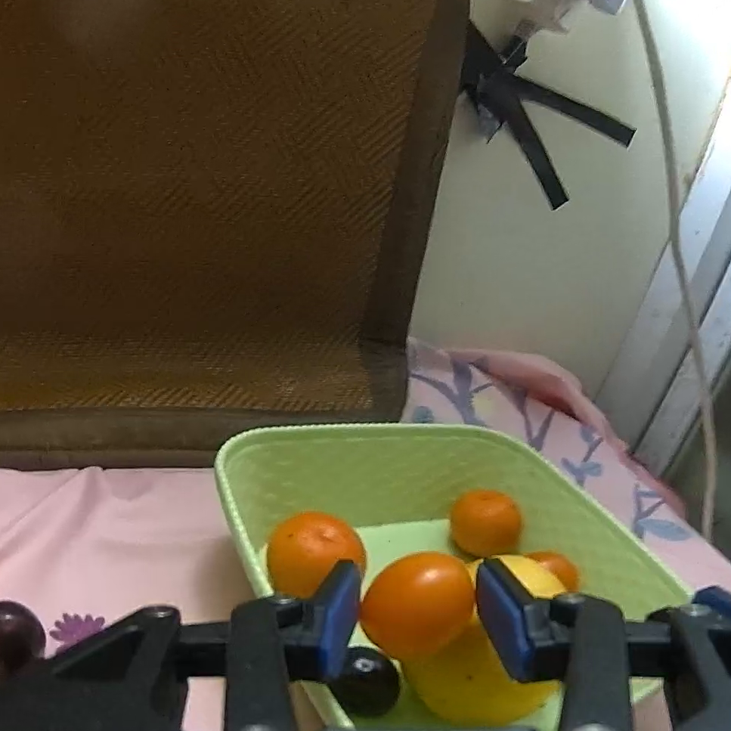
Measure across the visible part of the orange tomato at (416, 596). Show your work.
True size ≈ 2.8 cm
Opposite edges: (392, 563), (450, 643)
Apparent size = sqrt((450 - 392)^2 + (643 - 563)^2) = 99 px
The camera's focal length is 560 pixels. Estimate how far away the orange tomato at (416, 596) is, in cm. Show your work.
Depth = focal length * true size / apparent size = 560 * 2.8 / 99 = 15.8 cm
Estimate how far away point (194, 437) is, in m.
0.304
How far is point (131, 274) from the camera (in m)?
0.288
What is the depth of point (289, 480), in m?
0.258
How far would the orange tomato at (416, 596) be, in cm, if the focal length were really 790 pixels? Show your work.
Depth = focal length * true size / apparent size = 790 * 2.8 / 99 = 22.3 cm
